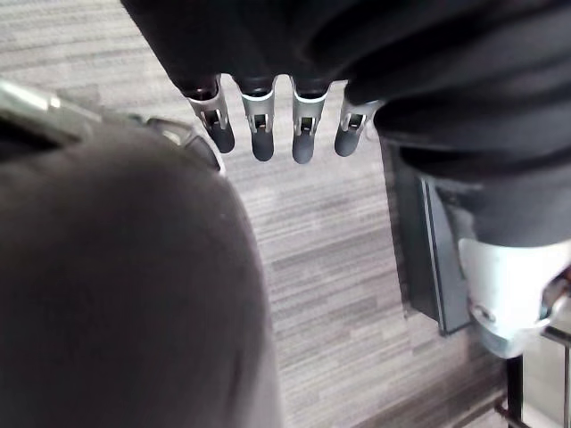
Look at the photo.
**Question:** How far does point column 118, row 140 lie from the point of view of this shot, in centimetres? Answer in JSON.
**Answer:** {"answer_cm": 16.4}

**Question:** Point column 528, row 380 vs point column 417, row 252: is the first one nearer the camera? Answer in JSON.
**Answer:** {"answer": false}

**Question:** Work out how far point column 69, row 291 is from the camera's viewpoint. [centimetres] Answer in JSON.
**Answer:** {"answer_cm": 10.9}

**Question:** What's the camera depth reading for point column 303, row 358, in centimetres? Answer in JSON.
**Answer:** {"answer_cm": 69.9}

